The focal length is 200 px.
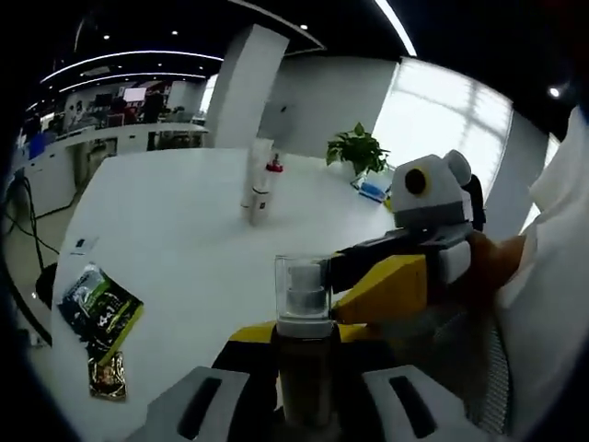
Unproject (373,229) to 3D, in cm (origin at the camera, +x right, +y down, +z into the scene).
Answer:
(22.8, -1.2, 60.9)

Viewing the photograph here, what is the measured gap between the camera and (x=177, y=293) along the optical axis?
0.218 metres

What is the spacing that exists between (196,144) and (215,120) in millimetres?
847

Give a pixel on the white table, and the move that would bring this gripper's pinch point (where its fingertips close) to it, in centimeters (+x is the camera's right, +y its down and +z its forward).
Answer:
(185, 238), offset (-21.6, -4.0, 18.9)

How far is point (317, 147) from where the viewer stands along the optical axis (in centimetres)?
287.7

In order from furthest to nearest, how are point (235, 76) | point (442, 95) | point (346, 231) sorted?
point (235, 76) > point (442, 95) > point (346, 231)

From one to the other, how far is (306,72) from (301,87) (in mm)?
329

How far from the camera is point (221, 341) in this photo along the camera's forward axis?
0.616 ft

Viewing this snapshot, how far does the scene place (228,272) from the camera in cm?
28.5

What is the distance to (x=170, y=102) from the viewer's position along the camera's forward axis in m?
3.751

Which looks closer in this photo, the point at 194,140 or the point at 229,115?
the point at 229,115

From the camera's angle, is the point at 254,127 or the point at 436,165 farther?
the point at 254,127

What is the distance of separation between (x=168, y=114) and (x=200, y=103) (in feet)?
8.253

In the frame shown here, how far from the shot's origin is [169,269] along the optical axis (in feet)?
0.801

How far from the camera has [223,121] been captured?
7.359 feet

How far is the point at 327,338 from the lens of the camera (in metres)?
0.091

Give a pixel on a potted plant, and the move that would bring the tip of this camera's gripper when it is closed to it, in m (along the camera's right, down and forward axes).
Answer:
(357, 148), offset (0.328, -0.559, 0.937)

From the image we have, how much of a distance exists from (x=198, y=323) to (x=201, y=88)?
22.448 feet

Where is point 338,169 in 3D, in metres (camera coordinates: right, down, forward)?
(0.278, -0.508, 1.486)

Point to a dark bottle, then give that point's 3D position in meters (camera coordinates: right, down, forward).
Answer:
(305, 367), at (0.001, 0.074, 0.089)
